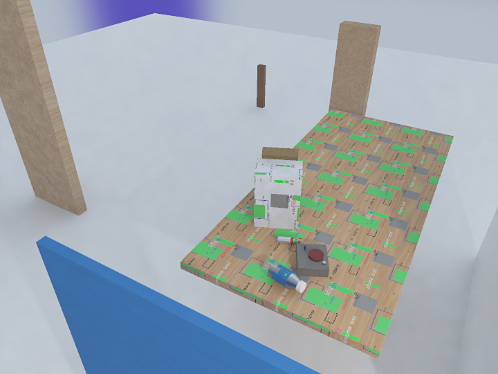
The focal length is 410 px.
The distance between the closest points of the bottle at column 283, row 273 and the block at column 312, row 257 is 2.0 centimetres.
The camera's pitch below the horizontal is 35°.
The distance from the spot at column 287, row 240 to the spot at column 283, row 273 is 15.9 centimetres.
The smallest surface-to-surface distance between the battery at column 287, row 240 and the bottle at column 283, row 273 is 10.7 centimetres.
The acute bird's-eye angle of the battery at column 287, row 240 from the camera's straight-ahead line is 84°.
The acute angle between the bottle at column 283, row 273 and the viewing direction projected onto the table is 50°.
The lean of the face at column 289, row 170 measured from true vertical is 90°.
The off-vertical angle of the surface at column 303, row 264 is 89°.
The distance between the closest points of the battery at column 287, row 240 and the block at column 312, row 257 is 2.0 centimetres.
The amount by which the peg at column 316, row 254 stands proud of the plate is 0.9 centimetres.
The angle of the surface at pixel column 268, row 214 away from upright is 0°.
